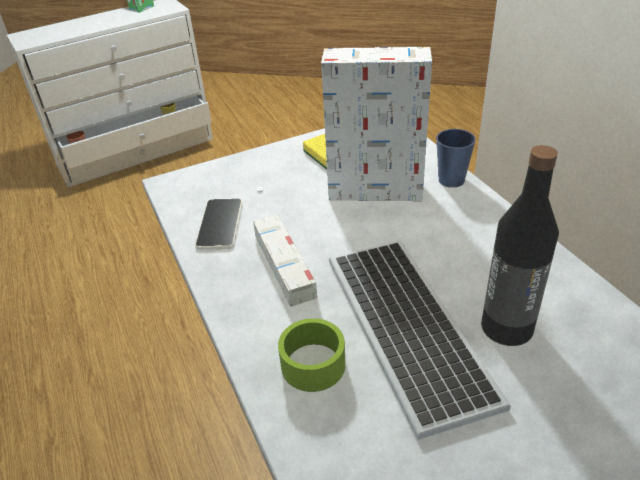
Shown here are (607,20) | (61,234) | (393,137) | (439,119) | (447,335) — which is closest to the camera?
(447,335)

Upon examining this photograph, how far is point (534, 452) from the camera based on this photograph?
74.9cm

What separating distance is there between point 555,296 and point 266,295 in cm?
45.3

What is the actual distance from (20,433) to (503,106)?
1.72 m

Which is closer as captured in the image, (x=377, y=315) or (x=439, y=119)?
(x=377, y=315)

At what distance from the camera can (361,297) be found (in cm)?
94.5

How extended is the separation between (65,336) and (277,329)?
1562 millimetres

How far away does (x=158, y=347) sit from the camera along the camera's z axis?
7.053 ft

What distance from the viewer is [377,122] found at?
3.469 ft

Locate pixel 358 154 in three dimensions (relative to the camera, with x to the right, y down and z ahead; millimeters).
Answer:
(69, -154, 1102)

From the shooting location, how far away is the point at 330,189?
115.7 centimetres

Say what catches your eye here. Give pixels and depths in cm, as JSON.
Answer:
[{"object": "phone", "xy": [219, 224], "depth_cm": 112.0}]

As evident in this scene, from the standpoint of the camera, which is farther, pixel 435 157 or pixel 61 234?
pixel 61 234

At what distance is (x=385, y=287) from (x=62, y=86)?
225.5cm

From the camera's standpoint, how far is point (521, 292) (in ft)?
2.65

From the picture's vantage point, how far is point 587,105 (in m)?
1.26

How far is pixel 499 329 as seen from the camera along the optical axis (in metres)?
0.87

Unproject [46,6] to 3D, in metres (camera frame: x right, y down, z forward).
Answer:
(-1.749, -1.493, 3.906)
